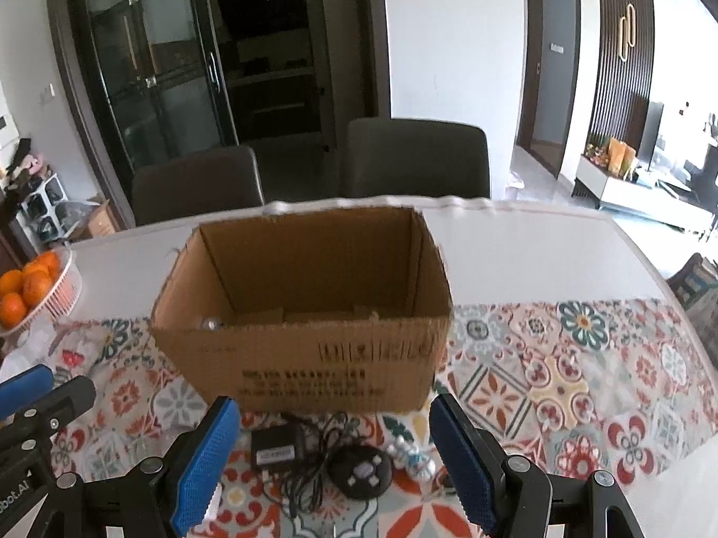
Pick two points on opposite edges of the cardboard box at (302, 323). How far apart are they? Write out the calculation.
True size ≈ 19.7 cm
Opposite edges: (301, 214), (303, 411)
Apparent size = √((303 - 301)² + (411 - 214)²) = 197 px
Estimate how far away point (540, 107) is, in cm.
242.4
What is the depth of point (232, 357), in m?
0.241
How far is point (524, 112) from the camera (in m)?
2.505
